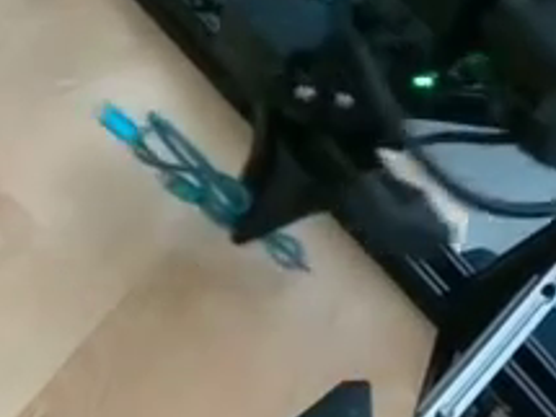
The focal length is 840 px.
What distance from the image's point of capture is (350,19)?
1.274 ft

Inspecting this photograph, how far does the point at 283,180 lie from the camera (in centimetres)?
43.3

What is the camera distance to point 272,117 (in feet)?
1.405

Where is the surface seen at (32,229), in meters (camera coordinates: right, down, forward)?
(-0.110, 0.010, 0.404)

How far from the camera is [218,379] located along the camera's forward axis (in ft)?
1.404

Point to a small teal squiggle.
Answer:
(179, 172)

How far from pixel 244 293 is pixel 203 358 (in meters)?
0.061

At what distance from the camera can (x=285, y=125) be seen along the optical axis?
1.394ft

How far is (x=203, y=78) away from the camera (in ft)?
1.899

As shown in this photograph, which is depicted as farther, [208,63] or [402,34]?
[208,63]

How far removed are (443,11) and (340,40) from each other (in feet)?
0.157

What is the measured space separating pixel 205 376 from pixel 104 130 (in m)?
0.148

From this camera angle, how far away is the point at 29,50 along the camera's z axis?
1.552ft

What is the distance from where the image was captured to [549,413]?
2.024 feet

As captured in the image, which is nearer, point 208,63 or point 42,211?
point 42,211

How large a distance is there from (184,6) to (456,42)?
25.4 centimetres

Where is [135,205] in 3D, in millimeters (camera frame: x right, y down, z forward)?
(-72, -1, 460)
